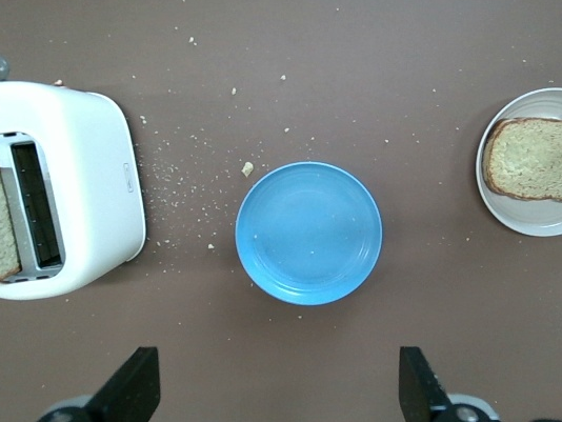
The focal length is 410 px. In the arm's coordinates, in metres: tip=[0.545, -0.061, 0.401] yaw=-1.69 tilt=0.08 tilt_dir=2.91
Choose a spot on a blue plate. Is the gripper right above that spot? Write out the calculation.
Blue plate: pixel (308, 228)
Spot straight below the gripper: (301, 197)
Gap right in the image ≈ 0.009 m
Gap up in the image ≈ -0.044 m
Image right, in the arm's axes = (cos(yaw), sin(yaw)) = (cos(-1.69), sin(-1.69)) = (-0.119, -0.993)
Image up, in the arm's axes = (-sin(yaw), cos(yaw)) = (0.993, -0.119)
Move = gap right × image right + gap up × image up = 0.009 × (-0.119, -0.993) + (-0.044) × (0.993, -0.119) = (-0.045, -0.004) m
Goal = tip + move = (0.545, -0.061) + (-0.045, -0.004) = (0.500, -0.065) m
Distance to move = √((-0.045)² + (-0.004)²) = 0.045 m
Lined up (within 0.02 m)? 0.045 ≥ 0.02, so no
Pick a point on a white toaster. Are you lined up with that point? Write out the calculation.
White toaster: pixel (58, 143)
Spot straight below the gripper: (301, 197)
Gap right in the image ≈ -0.234 m
Gap up in the image ≈ 0.082 m
Image right, in the arm's axes = (cos(yaw), sin(yaw)) = (cos(-1.69), sin(-1.69)) = (-0.119, -0.993)
Image up, in the arm's axes = (-sin(yaw), cos(yaw)) = (0.993, -0.119)
Move = gap right × image right + gap up × image up = -0.234 × (-0.119, -0.993) + 0.082 × (0.993, -0.119) = (0.109, 0.223) m
Goal = tip + move = (0.545, -0.061) + (0.109, 0.223) = (0.654, 0.162) m
Distance to move = √(0.109² + 0.223²) = 0.248 m
Lined up (within 0.02 m)? 0.248 ≥ 0.02, so no
